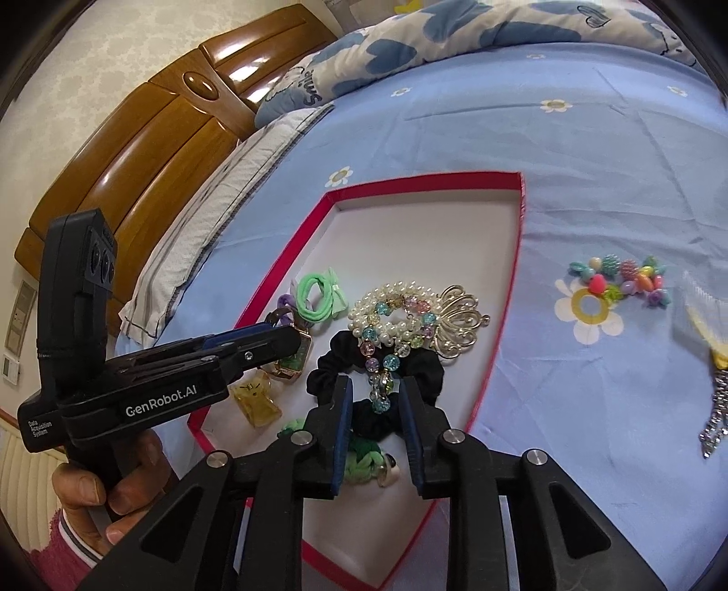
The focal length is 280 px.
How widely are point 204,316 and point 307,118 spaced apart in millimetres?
575

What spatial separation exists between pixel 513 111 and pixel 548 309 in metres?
0.293

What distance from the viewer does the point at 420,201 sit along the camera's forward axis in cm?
24.7

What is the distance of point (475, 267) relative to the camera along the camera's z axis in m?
0.184

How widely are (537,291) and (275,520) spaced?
17.3cm

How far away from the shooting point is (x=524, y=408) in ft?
0.403

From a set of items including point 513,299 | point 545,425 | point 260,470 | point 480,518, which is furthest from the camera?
point 513,299

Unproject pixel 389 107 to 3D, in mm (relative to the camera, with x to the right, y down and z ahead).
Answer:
(37, -391, 429)

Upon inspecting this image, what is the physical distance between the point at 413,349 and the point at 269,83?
129.1 cm

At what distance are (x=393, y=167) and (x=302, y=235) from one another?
13.8cm

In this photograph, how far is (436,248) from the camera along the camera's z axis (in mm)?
210

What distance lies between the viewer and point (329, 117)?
1.909 feet

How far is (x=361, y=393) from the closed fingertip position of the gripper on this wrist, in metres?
0.048

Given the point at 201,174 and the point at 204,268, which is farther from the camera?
the point at 201,174

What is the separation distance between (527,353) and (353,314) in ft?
0.366

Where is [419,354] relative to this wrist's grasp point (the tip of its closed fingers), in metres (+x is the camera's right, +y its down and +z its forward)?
(0.025, -0.014, 0.020)

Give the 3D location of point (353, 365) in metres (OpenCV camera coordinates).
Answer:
(-0.011, 0.035, 0.182)

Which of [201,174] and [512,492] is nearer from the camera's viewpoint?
[512,492]

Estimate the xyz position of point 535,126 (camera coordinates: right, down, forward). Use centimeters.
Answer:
(18.9, -21.3, 22.5)

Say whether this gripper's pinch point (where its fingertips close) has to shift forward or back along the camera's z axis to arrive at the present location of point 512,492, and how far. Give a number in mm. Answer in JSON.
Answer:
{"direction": "back", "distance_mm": 65}

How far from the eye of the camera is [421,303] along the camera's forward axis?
0.538 feet

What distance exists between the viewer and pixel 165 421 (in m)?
0.081

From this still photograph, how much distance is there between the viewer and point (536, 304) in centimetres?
14.8

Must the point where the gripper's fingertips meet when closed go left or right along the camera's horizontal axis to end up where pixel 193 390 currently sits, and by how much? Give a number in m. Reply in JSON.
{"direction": "left", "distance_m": 0.070}

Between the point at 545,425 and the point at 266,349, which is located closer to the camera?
the point at 545,425

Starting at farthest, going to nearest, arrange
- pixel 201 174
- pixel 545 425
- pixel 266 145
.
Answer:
pixel 201 174 > pixel 266 145 > pixel 545 425

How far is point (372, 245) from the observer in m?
0.248
